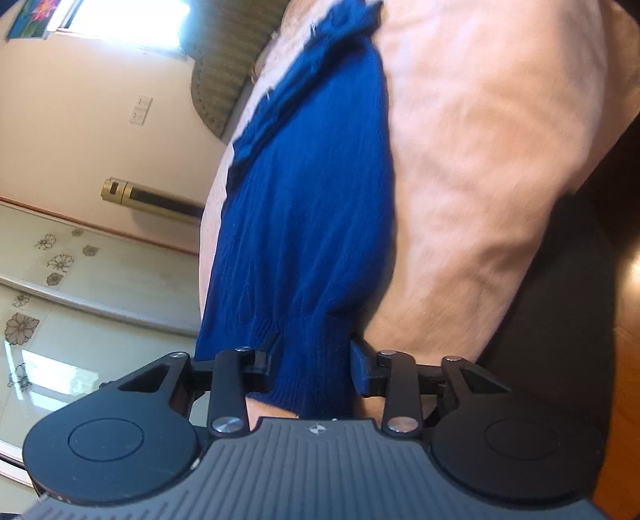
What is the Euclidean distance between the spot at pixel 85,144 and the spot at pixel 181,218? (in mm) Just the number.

822

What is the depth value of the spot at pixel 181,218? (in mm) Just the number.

1443

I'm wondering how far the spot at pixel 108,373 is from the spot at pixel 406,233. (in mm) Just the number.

1029

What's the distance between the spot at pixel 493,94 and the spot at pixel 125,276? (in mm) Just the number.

1519

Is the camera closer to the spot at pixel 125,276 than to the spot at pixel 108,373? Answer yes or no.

No.

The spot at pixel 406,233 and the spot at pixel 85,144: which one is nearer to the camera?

spot at pixel 406,233

